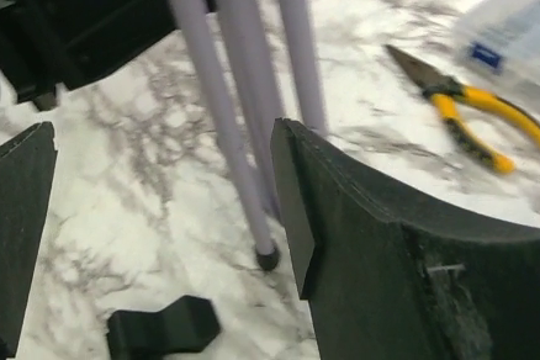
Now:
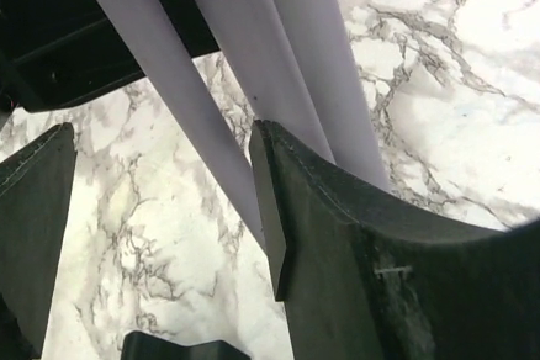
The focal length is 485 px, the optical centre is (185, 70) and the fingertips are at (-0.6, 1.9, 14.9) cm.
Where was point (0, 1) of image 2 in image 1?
[50, 3]
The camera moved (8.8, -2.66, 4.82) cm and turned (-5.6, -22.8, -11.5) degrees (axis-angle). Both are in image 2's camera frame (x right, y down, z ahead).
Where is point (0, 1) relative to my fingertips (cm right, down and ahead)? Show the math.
In image 1: (50, 3)
Lens distortion: small
Without the rotation = (50, 3) rotated by (5.6, 22.8, 11.5) degrees = (266, -50)
Shift in x = 266 - 0 = 266 px
Pixels from centre = 266 - 185 = 81 px
Depth = (focal length × move right - pixels from centre × move ahead) / shift = (485 × 8.8 - 81 × 4.82) / 266 = (4268 - 390.42) / 266 = 3877.58 / 266 = 14.6 cm
Right of the camera = (x - centre x) × depth / focal length = (0 - 185) × 14.6 / 485 = -5.6 cm
Down from the camera = (y - centre y) × depth / focal length = (1 - 70) × 14.6 / 485 = -2.1 cm
From the fingertips = (right, down, depth) - fingertips = (-5.6, -2.1, 14.6) - (-0.6, 1.9, 14.9) = (-5.0, -4.0, -0.3) cm
Would the fingertips close on that exact spot? no
